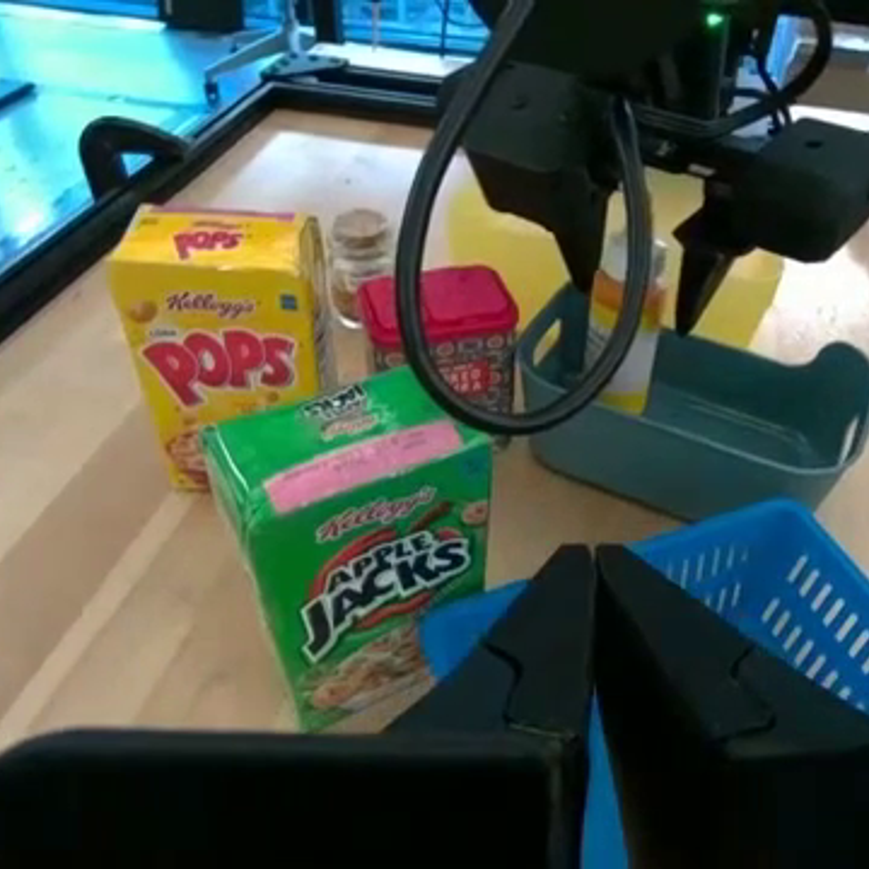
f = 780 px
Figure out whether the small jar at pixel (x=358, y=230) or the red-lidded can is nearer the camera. The red-lidded can.
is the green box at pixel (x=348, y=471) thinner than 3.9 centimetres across No.
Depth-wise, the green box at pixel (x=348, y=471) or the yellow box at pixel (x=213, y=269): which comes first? The green box.
